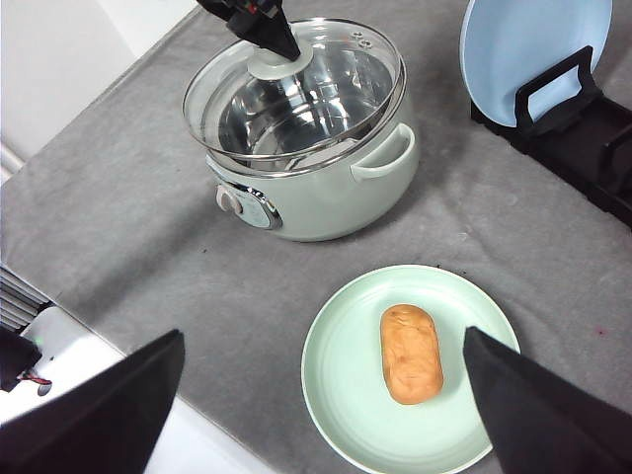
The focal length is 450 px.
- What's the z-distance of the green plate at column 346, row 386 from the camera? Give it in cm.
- 43.1 cm
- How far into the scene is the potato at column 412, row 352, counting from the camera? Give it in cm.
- 39.2 cm
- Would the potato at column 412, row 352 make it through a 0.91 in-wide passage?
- Nope
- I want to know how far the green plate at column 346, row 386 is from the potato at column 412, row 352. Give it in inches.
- 3.2 in
